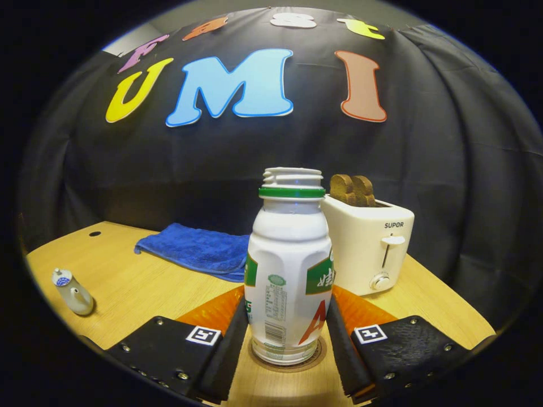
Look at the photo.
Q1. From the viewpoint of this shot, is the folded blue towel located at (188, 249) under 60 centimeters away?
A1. Yes

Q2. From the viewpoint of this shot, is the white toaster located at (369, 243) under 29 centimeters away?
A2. Yes

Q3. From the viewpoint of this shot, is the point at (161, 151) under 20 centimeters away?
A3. No

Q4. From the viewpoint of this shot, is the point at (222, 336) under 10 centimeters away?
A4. Yes

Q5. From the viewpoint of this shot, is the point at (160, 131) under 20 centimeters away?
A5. No

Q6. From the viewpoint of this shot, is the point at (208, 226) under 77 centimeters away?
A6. Yes

